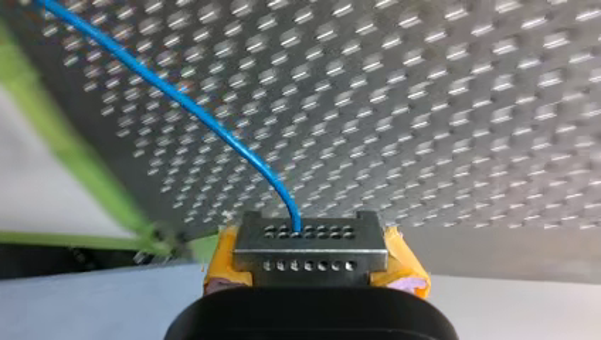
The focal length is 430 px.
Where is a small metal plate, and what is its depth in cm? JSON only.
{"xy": [328, 255], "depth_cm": 11.0}
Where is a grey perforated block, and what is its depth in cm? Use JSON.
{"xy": [414, 106], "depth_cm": 23.1}
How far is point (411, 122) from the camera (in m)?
0.239
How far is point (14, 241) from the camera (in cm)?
54.7
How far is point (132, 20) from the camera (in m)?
0.238
